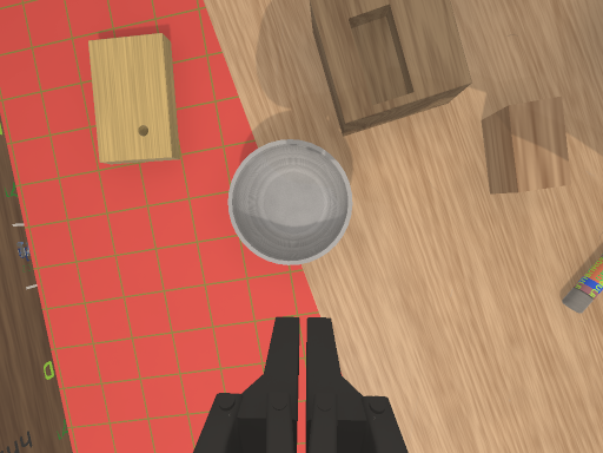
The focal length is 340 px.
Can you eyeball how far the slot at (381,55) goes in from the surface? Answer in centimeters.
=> 1.4
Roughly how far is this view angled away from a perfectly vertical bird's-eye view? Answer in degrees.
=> 6
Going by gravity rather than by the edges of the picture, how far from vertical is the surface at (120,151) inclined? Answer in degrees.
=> 90
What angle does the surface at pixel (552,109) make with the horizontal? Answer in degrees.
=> 0
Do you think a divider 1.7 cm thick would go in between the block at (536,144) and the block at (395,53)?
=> Yep.
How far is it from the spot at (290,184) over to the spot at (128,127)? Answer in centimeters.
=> 13.2
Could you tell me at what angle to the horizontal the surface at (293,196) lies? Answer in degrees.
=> 0
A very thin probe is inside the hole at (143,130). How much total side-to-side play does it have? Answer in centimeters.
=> 0.8
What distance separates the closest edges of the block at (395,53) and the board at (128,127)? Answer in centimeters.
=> 11.3
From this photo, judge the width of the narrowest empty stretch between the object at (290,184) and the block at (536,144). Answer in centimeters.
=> 10.4
